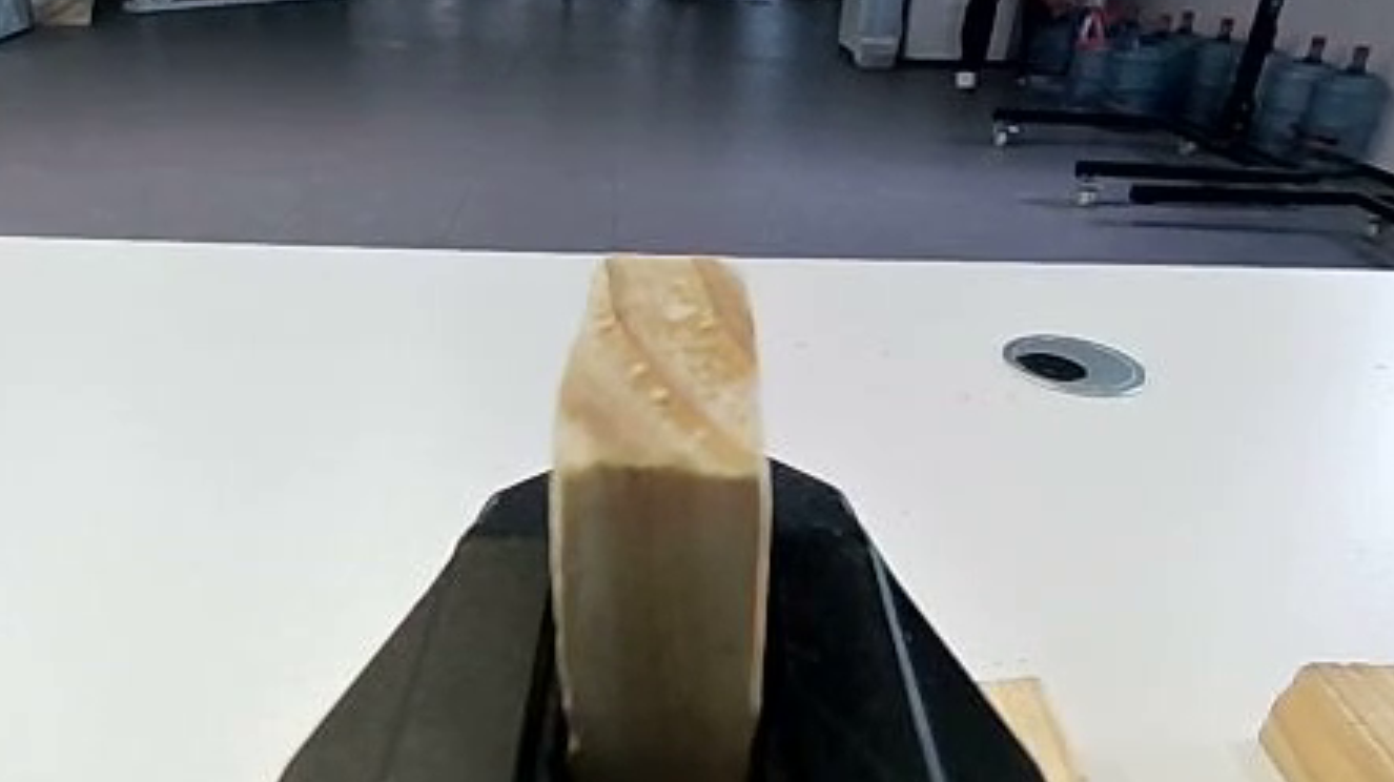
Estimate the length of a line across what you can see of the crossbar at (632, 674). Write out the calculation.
True size ≈ 1.3 cm
Opposite edges: (559, 674), (761, 674)
Apparent size = 761 - 559 = 202 px
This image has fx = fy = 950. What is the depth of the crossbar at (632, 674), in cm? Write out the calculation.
Depth = focal length × true size / apparent size = 950 × 1.3 / 202 = 6.1 cm
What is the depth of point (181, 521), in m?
0.291
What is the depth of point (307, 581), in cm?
26.9
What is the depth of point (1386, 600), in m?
0.283
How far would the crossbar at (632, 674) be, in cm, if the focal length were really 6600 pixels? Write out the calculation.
Depth = focal length × true size / apparent size = 6600 × 1.3 / 202 = 42.5 cm
